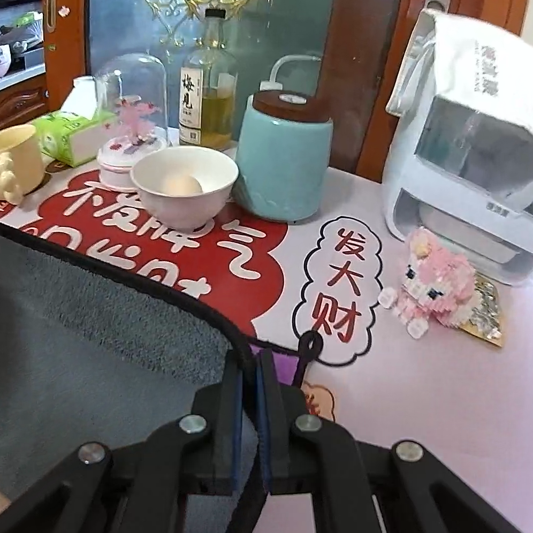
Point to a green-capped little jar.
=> I can't spot any green-capped little jar.
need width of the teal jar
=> Somewhere near 0.101 metres.
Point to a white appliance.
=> 487,173
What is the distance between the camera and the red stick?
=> I don't see the red stick anywhere in the frame.
